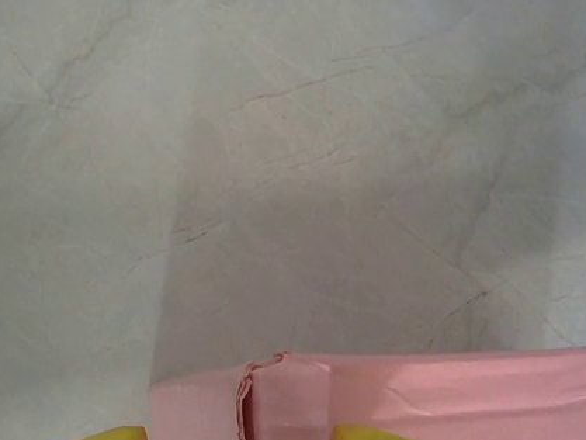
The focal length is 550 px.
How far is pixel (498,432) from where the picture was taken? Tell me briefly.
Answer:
Approximately 4.2 inches.
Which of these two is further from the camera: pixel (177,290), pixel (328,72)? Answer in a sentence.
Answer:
Pixel (328,72) sits farther back.
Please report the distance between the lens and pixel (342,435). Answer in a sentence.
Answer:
I'd say 3.4 inches.
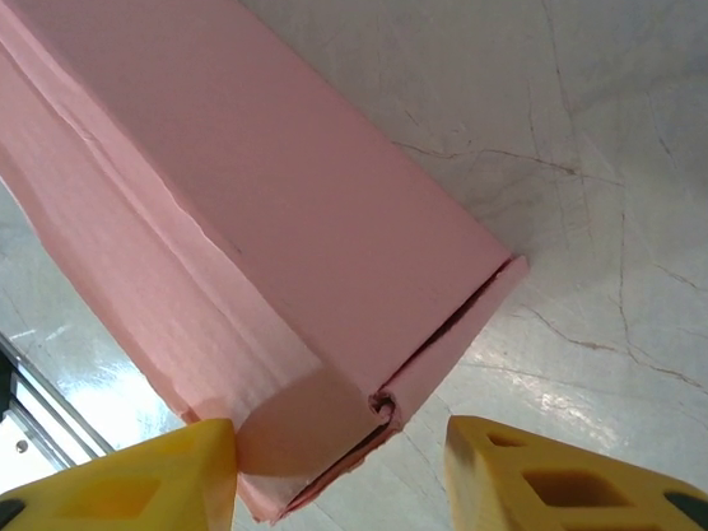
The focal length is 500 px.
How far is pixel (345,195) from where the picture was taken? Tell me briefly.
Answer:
Approximately 4.8 inches.
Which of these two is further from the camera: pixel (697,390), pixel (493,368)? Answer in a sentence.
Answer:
Pixel (493,368) sits farther back.
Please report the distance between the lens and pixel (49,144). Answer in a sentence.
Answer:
I'd say 3.9 inches.
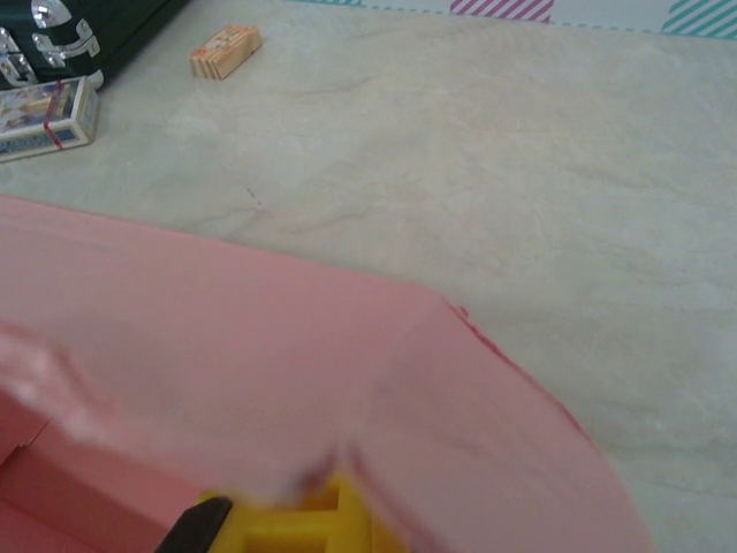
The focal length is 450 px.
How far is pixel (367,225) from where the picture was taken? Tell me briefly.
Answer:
Approximately 9.3 inches.
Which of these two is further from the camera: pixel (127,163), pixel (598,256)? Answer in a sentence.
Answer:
Pixel (127,163) sits farther back.
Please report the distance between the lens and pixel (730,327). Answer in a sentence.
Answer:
I'd say 7.4 inches.
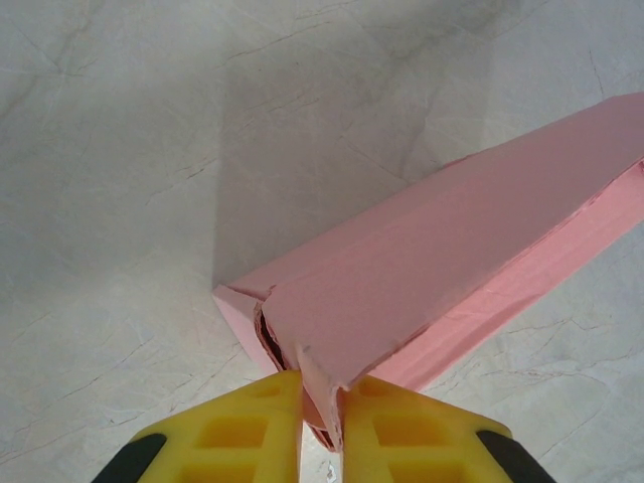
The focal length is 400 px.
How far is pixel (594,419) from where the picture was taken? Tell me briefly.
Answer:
Approximately 10.6 inches.
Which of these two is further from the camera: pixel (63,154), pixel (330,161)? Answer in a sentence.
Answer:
Pixel (330,161) sits farther back.
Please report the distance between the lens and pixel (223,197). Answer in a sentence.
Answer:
I'd say 7.6 inches.
